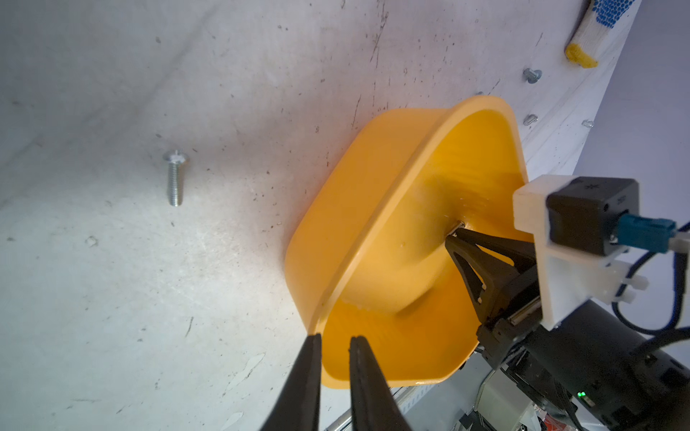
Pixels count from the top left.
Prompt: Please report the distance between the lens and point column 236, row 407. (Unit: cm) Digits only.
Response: 18.9

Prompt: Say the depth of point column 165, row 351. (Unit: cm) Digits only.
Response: 14.0

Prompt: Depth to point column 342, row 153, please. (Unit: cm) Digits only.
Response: 15.6

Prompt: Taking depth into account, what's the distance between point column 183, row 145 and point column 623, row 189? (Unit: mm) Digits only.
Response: 213

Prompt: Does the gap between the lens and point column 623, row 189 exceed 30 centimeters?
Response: nope

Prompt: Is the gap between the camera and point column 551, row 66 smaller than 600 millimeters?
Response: yep

